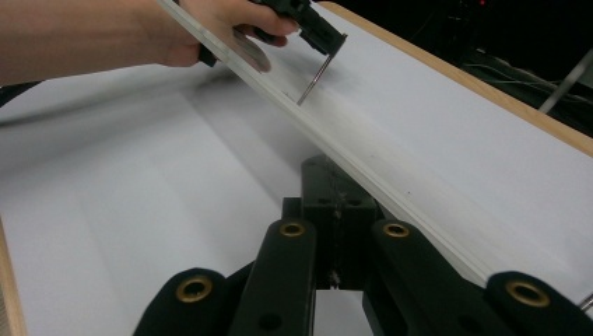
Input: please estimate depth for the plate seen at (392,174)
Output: ~286 millimeters
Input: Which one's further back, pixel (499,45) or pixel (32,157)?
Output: pixel (499,45)
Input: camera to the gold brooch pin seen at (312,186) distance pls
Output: no gold brooch pin in view
